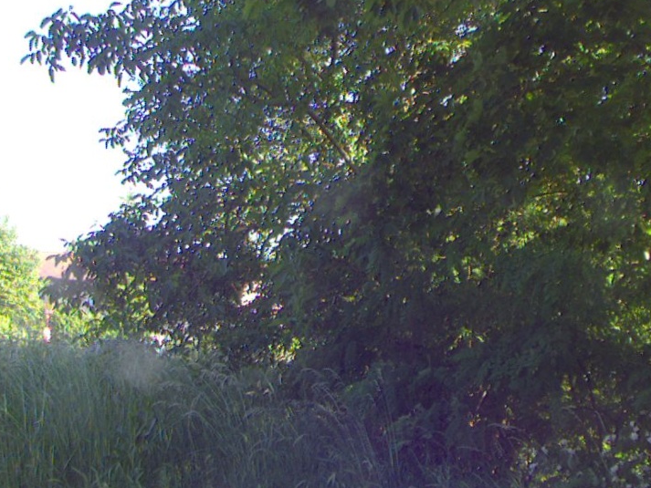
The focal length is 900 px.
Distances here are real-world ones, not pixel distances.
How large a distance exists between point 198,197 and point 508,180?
437 cm

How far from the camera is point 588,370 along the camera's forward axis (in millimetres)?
7732

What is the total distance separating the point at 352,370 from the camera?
7913 mm

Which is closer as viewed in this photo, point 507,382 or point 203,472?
point 203,472

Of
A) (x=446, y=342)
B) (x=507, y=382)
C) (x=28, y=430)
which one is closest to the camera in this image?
(x=28, y=430)

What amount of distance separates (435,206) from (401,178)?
0.62 meters

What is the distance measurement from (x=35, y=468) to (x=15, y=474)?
149mm

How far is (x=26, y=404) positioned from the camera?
6.37 meters

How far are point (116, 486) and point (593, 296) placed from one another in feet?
12.5

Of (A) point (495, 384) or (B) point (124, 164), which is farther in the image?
(B) point (124, 164)

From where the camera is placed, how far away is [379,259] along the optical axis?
7192mm

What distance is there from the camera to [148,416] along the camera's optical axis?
6.32 m

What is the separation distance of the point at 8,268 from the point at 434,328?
39868 mm

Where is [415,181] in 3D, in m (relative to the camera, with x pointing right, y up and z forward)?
(0.74, 0.49, 7.84)

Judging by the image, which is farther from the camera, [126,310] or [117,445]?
[126,310]

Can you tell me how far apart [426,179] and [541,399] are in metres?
1.97

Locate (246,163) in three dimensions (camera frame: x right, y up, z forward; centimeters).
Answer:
(-76, 73, 872)

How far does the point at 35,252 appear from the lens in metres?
45.5

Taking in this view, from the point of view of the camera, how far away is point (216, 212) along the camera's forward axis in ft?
31.5

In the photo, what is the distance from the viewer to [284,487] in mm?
6363

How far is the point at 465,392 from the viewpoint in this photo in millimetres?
7506

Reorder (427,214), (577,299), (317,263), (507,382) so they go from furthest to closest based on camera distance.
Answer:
(317,263)
(427,214)
(507,382)
(577,299)

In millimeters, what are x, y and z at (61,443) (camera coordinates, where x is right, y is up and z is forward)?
(-1946, -1407, 6391)
